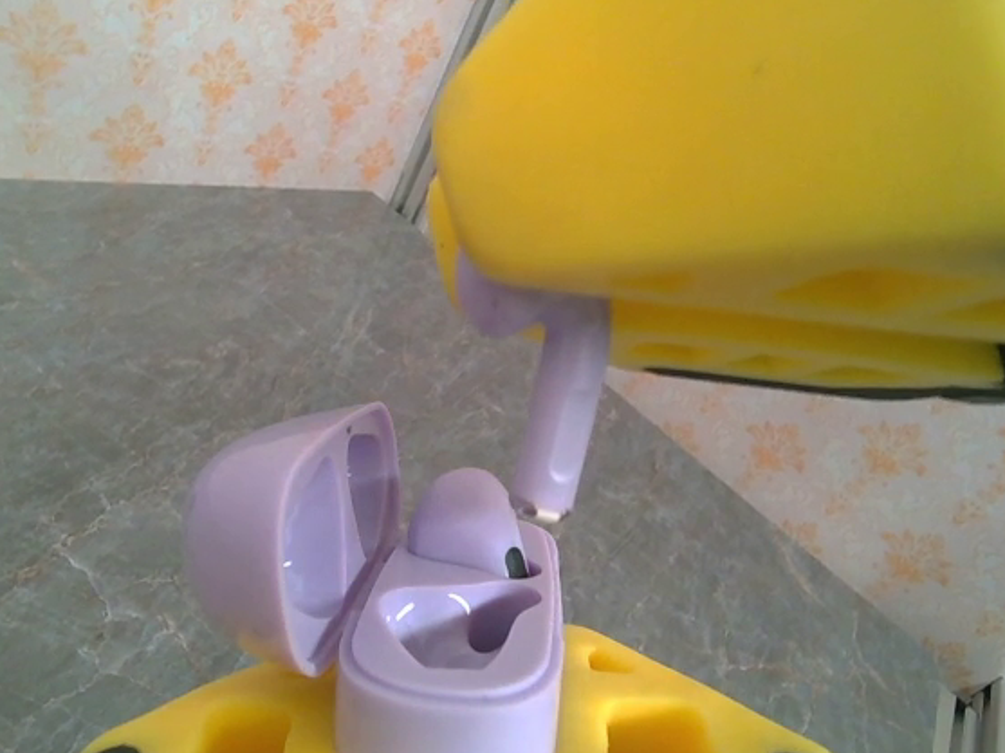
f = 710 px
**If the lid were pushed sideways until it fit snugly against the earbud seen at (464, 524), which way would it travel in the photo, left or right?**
right

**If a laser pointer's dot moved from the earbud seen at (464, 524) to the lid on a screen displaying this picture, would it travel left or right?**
left

